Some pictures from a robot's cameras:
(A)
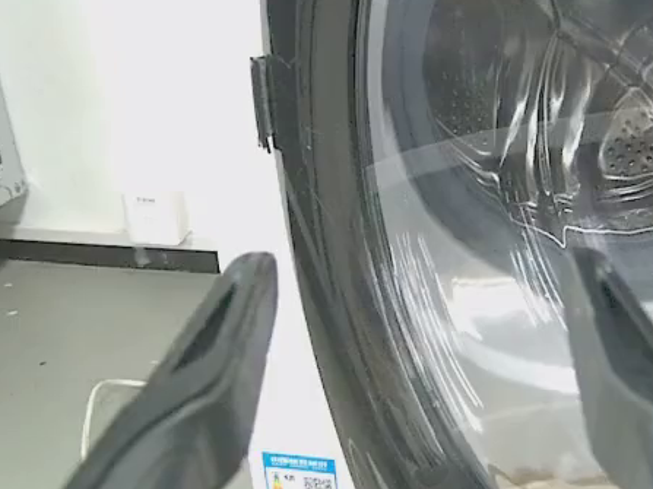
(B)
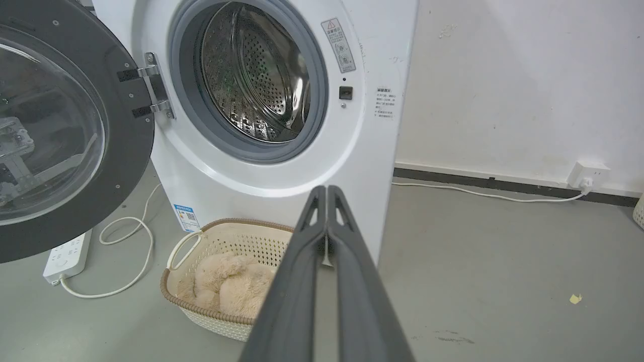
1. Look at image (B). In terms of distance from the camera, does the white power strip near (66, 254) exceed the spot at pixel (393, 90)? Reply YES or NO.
YES
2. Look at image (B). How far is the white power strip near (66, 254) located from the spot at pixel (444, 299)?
109 cm
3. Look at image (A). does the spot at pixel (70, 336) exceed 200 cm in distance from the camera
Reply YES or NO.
NO
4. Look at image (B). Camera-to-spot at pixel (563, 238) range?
74 cm
